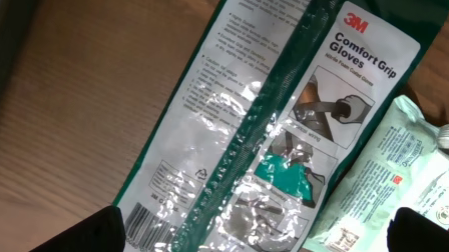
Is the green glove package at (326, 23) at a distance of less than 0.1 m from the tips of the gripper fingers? no
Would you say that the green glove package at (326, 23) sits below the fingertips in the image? no
